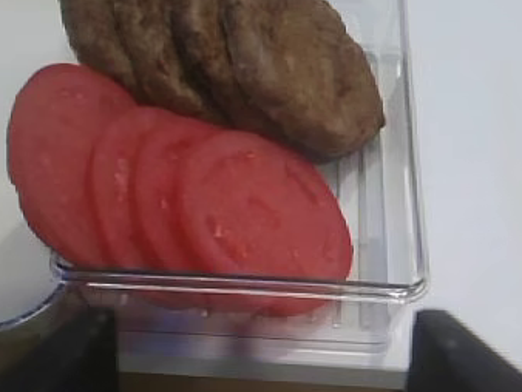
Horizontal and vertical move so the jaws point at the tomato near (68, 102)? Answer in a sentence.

For the TCP to aim directly at the tomato near (68, 102), the required in-plane correction is 7.2 centimetres left and 0.2 centimetres up.

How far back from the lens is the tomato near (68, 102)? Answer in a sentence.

The tomato near (68, 102) has a depth from the camera of 28.2 centimetres.

